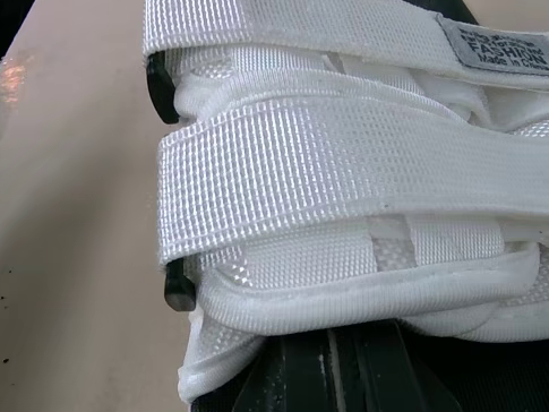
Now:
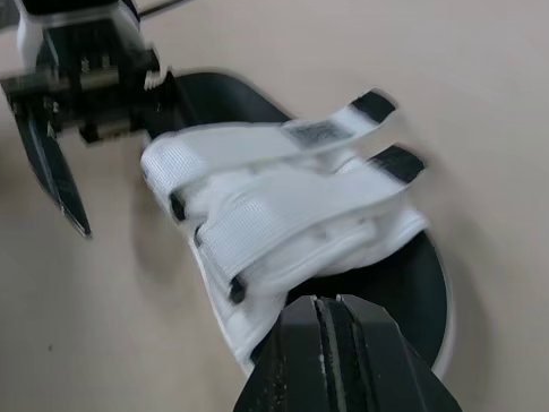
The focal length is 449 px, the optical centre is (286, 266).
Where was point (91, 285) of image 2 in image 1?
[89, 272]
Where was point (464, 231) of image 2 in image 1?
out of view
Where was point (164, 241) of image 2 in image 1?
hidden
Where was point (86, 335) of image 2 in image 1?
[57, 356]
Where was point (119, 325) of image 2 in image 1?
[106, 349]
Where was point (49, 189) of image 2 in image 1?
moved
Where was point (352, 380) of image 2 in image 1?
on the gripper
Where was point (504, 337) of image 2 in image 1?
out of view
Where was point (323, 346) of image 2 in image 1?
on the gripper
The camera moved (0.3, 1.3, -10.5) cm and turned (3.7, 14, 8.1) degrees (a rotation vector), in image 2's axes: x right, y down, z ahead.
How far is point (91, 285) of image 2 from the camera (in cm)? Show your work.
Match in image 1: (89, 272)
Lens distortion: small
Corrected for the turn = (89, 272) rotated by (-3.7, -14, -8.1) degrees = (-56, 345)
Shift in x = -56 - 91 = -147 px
Pixels from centre = -56 - 286 = -342 px
Depth = (focal length * move right - pixels from centre * move ahead) / shift = (449 * 0.3 - (-342) * (-10.5)) / (-147) = (134.7 - 3591) / (-147) = -3456.3 / (-147) = 23.5 cm
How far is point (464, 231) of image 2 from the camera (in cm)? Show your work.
Match in image 1: out of view, so can't triangulate
Depth by eye: about 23.1 cm
